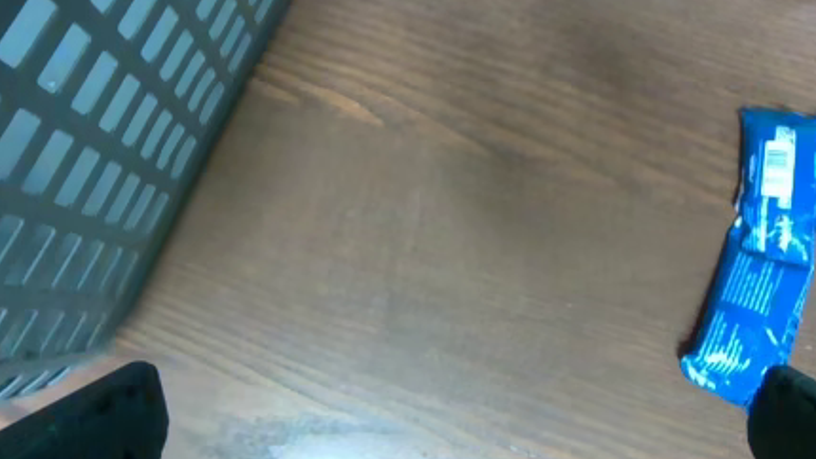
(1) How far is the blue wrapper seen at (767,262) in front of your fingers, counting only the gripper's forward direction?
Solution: 24.5 cm.
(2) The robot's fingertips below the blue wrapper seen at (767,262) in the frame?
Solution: Yes.
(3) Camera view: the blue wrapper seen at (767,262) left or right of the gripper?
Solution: Right.
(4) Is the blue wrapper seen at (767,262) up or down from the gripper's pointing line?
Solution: Down.
